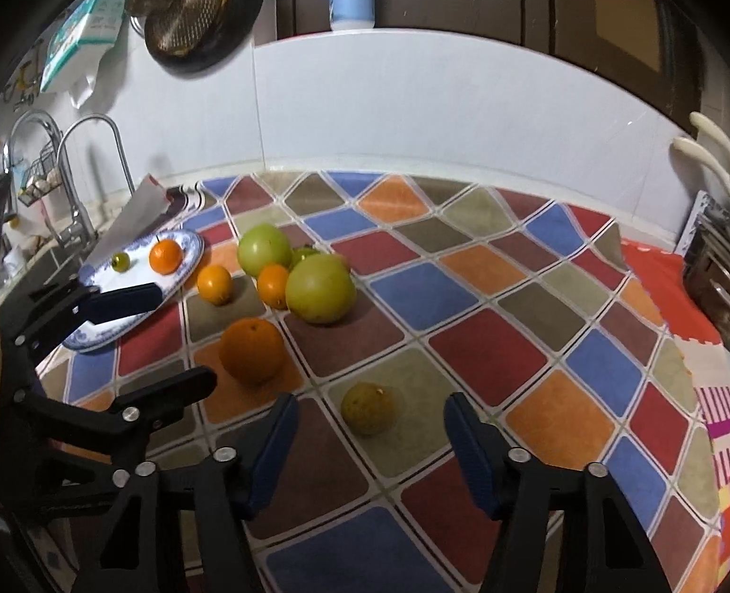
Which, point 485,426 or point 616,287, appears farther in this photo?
point 616,287

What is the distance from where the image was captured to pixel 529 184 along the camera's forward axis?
33.2 centimetres

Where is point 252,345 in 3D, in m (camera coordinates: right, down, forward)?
(-0.065, 0.027, 0.158)

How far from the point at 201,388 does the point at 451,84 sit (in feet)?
1.28

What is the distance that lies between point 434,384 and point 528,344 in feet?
0.28

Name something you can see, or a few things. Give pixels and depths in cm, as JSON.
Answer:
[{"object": "dull yellow-green fruit", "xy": [369, 407], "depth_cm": 13.8}]

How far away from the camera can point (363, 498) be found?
120 mm

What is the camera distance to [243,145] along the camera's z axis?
14.95 inches

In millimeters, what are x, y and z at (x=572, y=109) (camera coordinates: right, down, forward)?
(266, -252, 248)

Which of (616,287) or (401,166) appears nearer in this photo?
(616,287)

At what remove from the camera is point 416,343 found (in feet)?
0.65

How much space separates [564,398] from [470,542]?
4.49 inches

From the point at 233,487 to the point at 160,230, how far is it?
0.45m

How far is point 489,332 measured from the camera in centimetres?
20.2

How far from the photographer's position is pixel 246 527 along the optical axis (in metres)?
0.10

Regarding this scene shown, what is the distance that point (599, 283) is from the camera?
0.826ft

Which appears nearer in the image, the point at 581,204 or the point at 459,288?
the point at 459,288

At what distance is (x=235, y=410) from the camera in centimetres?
15.7
